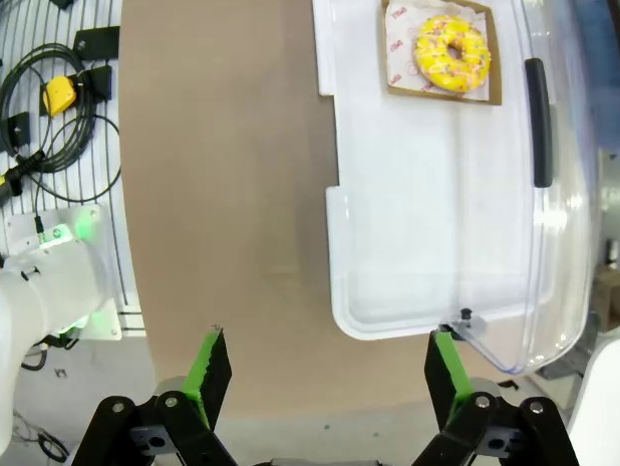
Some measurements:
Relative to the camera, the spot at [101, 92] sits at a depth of 0.491 m.
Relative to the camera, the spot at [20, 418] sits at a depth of 1.425 m.
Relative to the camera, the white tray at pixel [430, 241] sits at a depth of 0.417 m.
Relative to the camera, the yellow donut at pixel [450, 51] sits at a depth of 0.356 m.
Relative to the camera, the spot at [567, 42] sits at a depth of 0.213 m.
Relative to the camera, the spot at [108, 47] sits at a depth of 0.477 m.
